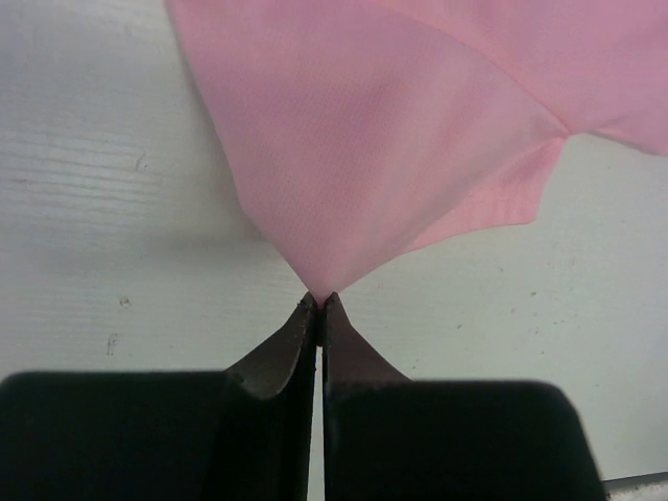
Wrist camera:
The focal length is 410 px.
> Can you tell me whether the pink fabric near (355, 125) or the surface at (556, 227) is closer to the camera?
the pink fabric near (355, 125)
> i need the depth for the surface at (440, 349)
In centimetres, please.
23.8 centimetres
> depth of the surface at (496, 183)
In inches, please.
7.8 inches
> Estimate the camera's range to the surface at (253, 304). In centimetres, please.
19.1 centimetres
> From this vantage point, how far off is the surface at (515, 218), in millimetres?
212 millimetres
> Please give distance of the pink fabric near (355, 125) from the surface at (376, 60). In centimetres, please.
2.6 centimetres
